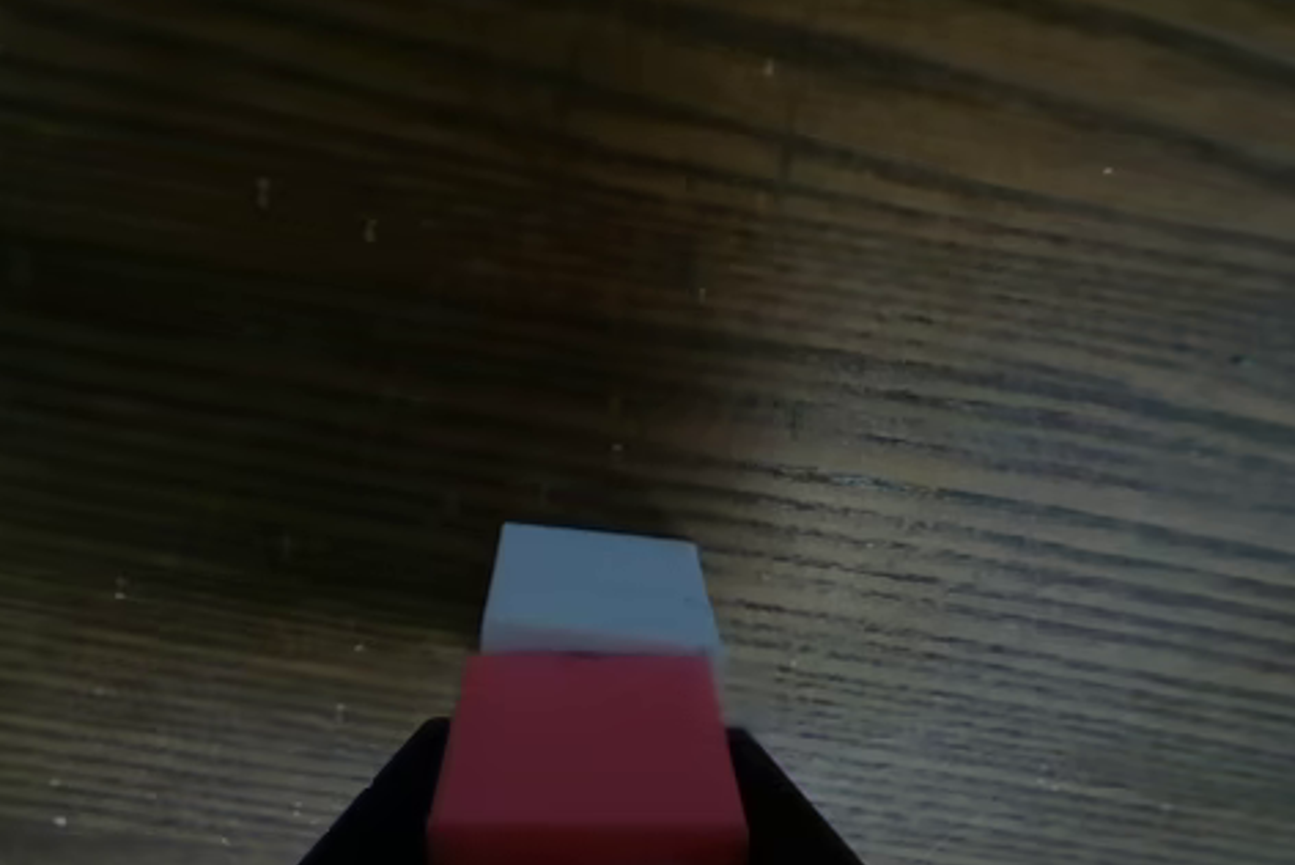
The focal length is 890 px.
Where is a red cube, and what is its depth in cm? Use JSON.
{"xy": [588, 816], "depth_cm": 7.5}
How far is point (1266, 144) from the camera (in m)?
0.103
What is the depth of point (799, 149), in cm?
10.3
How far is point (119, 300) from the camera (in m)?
0.108
